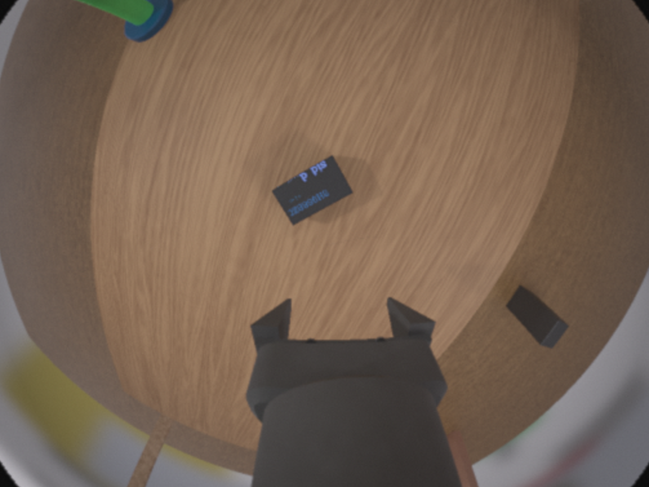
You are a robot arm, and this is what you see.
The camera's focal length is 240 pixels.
**By what amount is the spot at pixel x=249, y=318 deeper than the box located at x=312, y=190 in millimetres? Answer in JSON.**
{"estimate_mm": 112}

**Is it the case that the spot at pixel x=518, y=141 is closer to the camera than the spot at pixel x=385, y=335? Answer in JSON.**
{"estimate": true}

**The spot at pixel x=502, y=123 — depth in millimetres? Answer in JSON.**
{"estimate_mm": 249}

**Which is farther from the spot the photo was taken from, the spot at pixel x=319, y=363 or the spot at pixel x=164, y=293? Answer in JSON.**
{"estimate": "spot at pixel x=164, y=293"}

**What's the camera depth reading for the spot at pixel x=323, y=23 in millimetres? Answer in JSON.**
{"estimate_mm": 215}

